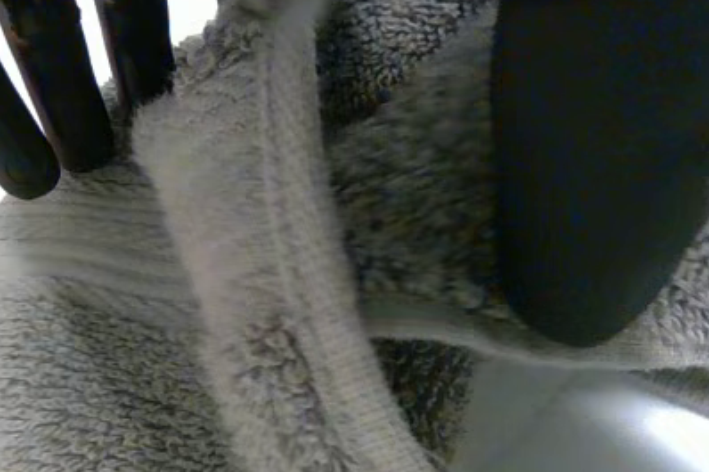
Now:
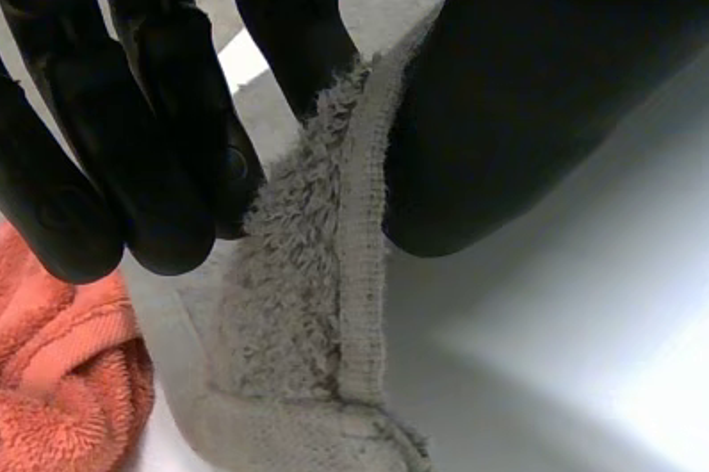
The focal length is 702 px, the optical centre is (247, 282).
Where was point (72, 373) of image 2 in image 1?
out of view
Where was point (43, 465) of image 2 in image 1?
out of view
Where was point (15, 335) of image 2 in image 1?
out of view
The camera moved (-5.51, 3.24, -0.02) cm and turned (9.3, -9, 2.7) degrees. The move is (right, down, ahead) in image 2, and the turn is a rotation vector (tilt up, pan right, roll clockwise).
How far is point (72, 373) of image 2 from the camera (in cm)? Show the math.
In image 1: out of view, so can't triangulate
Depth ≈ 26.1 cm
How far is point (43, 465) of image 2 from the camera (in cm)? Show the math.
In image 1: out of view, so can't triangulate
Depth ≈ 22.7 cm
